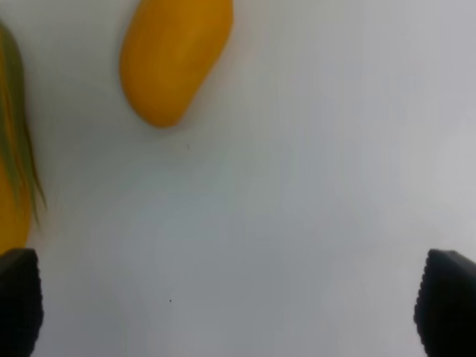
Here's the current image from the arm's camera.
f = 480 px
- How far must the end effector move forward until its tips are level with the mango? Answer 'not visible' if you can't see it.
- ~9.2 inches
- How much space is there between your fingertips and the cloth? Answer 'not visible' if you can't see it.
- not visible
